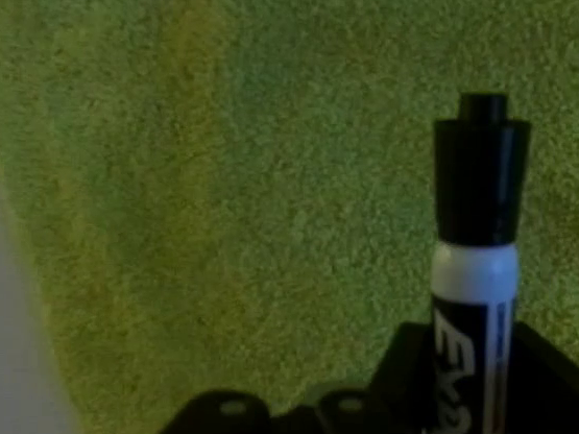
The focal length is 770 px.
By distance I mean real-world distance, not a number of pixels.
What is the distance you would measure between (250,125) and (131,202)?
47mm

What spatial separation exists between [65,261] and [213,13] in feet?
0.310

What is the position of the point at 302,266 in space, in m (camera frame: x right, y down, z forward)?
(0.004, 0.014, 0.218)

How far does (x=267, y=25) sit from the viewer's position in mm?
208

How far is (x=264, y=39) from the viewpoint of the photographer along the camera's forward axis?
209 mm

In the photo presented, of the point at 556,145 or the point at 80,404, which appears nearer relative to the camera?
the point at 556,145

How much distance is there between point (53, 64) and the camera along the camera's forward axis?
236 millimetres

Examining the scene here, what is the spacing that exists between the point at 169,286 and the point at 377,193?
74 mm

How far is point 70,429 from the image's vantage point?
0.873ft

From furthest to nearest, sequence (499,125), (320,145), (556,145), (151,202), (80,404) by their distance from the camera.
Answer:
(80,404), (151,202), (320,145), (556,145), (499,125)

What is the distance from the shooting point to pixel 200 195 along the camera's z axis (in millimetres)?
226

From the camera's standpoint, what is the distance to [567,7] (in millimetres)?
177

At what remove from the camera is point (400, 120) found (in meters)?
0.199

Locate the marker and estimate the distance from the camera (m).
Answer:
(476, 274), 0.140 m

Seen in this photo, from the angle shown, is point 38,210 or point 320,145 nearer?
point 320,145

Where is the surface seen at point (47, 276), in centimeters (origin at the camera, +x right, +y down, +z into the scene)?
(-7.9, 2.0, 25.5)

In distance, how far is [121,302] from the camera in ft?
0.804

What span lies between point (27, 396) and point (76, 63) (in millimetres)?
119
